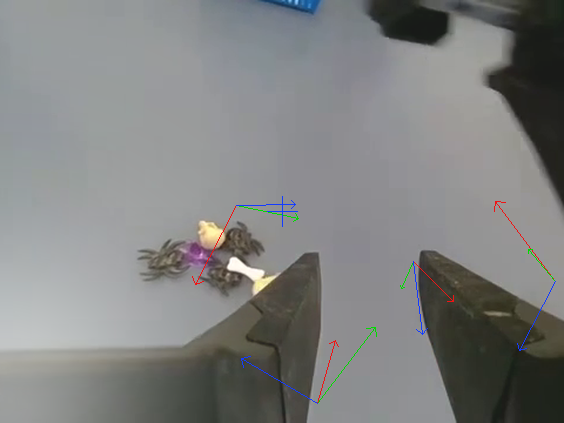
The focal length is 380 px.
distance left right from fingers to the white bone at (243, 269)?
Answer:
7.0 cm left
